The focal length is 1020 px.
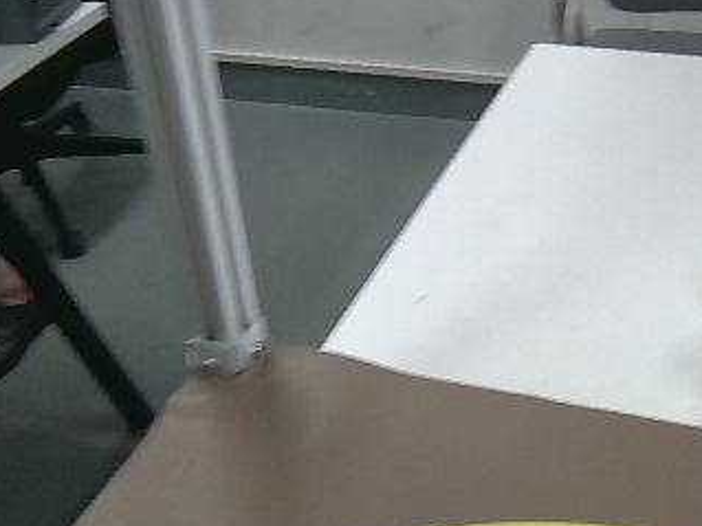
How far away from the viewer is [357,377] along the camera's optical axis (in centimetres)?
60.7

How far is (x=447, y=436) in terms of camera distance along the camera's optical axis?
1.833ft

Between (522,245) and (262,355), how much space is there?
0.330 meters

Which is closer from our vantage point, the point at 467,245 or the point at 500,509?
the point at 500,509

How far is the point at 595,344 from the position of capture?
0.764 meters

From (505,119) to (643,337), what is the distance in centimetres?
37.9

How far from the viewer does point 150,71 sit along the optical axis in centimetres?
52.6

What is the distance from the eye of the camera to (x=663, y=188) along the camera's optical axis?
3.057ft

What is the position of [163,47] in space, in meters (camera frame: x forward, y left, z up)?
(0.517, 0.091, 0.105)

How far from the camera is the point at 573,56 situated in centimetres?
118.2

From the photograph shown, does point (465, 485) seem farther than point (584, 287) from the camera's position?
No

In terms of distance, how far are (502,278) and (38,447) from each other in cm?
124.8

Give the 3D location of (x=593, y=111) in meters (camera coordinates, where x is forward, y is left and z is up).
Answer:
(1.067, -0.254, 0.160)

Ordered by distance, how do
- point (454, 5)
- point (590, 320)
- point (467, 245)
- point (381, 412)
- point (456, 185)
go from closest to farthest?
point (381, 412) < point (590, 320) < point (467, 245) < point (456, 185) < point (454, 5)

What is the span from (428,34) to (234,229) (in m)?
2.081

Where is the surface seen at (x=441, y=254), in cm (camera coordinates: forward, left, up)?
(88.7, -7.9, 0.8)

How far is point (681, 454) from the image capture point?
1.735 feet

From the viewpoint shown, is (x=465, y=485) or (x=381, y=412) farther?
(x=381, y=412)

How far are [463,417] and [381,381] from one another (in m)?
0.057

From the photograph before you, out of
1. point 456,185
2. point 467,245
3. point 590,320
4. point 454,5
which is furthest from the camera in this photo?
point 454,5

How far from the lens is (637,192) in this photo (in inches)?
36.60

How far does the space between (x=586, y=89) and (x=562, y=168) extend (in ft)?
0.561

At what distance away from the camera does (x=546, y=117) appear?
106.8 centimetres
